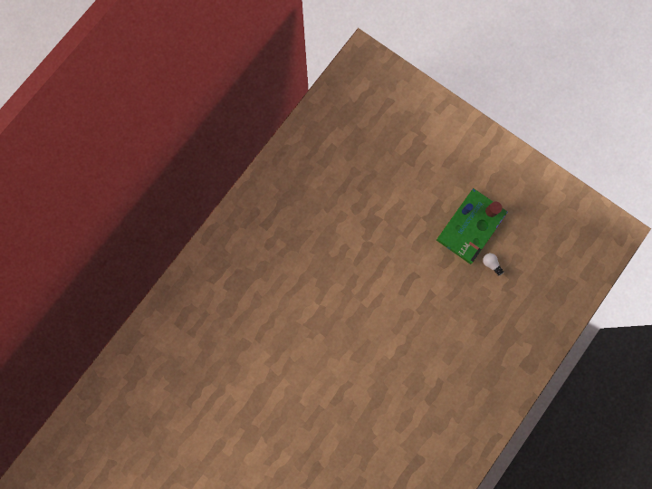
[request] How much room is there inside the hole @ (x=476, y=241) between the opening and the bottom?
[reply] approximately 0.004 m
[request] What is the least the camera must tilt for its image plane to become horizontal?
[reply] approximately 10°
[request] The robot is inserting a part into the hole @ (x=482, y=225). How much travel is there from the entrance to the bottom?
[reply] approximately 0.008 m
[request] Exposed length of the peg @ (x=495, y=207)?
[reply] approximately 0.027 m
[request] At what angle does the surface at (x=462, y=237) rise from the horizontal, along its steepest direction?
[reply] approximately 0°
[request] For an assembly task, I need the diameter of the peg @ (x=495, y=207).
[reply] approximately 0.021 m
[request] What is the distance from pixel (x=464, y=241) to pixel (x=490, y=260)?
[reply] approximately 0.053 m
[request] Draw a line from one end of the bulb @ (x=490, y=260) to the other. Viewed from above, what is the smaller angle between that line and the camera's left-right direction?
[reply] approximately 53°
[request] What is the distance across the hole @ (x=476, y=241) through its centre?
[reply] approximately 0.012 m
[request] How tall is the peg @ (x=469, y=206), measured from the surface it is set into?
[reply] approximately 0.033 m
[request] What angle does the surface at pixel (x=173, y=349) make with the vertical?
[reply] approximately 90°
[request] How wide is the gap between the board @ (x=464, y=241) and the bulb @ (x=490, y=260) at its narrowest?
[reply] approximately 0.010 m
